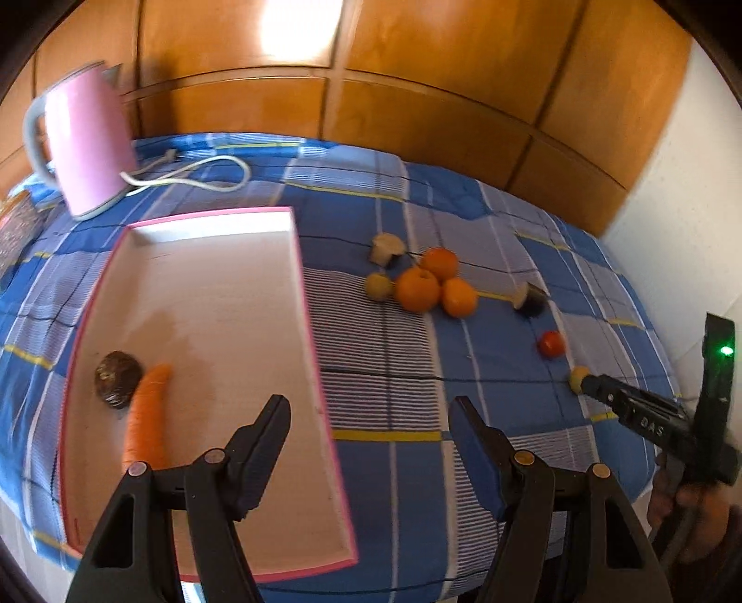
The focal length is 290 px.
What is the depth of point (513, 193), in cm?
51.8
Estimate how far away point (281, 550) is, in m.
0.122
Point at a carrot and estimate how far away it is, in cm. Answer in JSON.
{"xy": [147, 412], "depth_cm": 13.0}
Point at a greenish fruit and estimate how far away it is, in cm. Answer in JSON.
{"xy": [379, 285], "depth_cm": 24.4}
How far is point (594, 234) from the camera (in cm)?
58.6
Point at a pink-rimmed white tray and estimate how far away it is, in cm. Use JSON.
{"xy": [214, 297], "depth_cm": 21.6}
